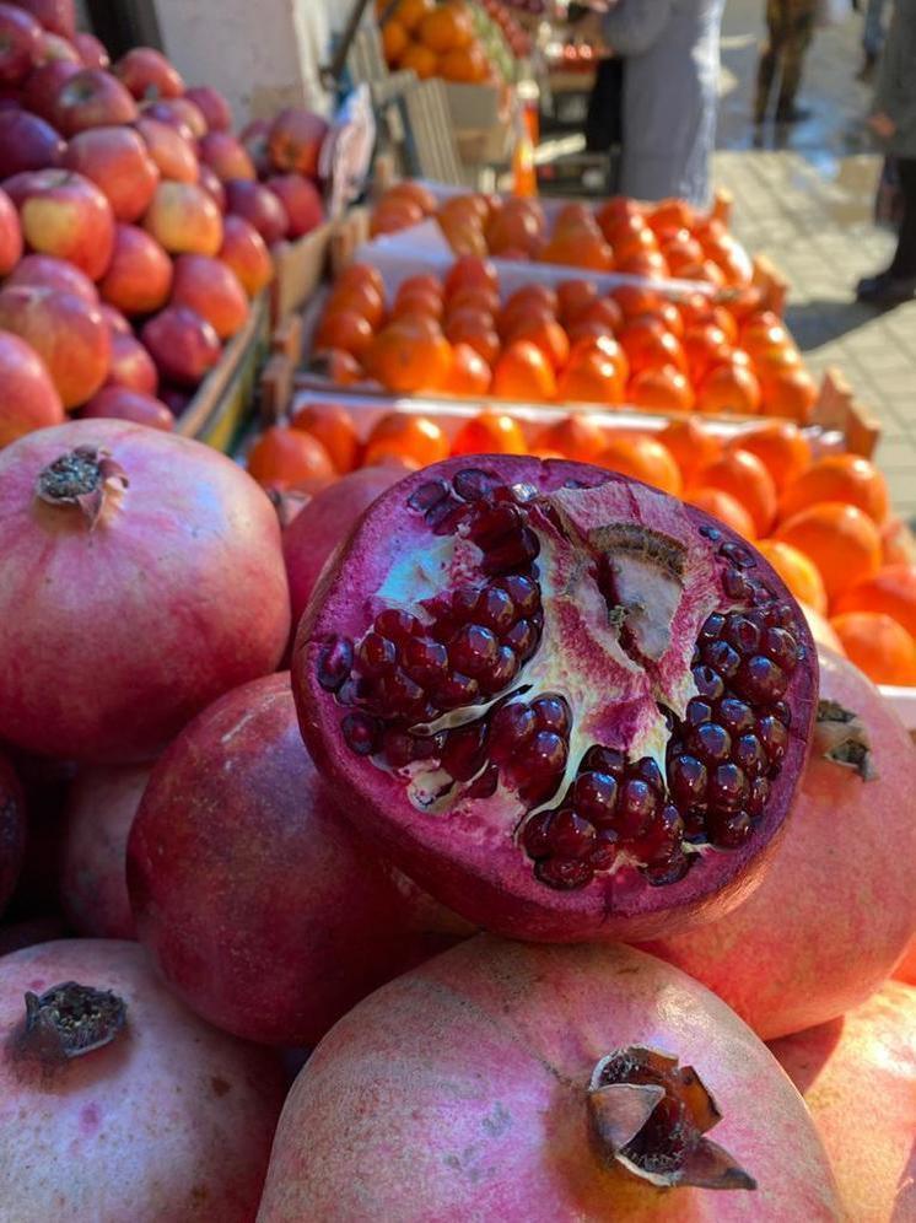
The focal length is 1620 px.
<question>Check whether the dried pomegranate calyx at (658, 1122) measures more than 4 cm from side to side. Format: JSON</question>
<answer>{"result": false}</answer>
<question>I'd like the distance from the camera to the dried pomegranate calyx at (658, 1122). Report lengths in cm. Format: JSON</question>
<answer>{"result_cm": 31.1}</answer>
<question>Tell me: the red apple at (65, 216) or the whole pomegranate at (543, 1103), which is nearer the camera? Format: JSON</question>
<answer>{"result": "whole pomegranate"}</answer>
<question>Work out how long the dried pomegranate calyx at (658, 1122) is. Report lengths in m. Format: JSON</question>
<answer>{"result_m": 0.037}</answer>
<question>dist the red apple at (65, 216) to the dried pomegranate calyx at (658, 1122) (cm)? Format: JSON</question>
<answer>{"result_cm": 63.6}</answer>
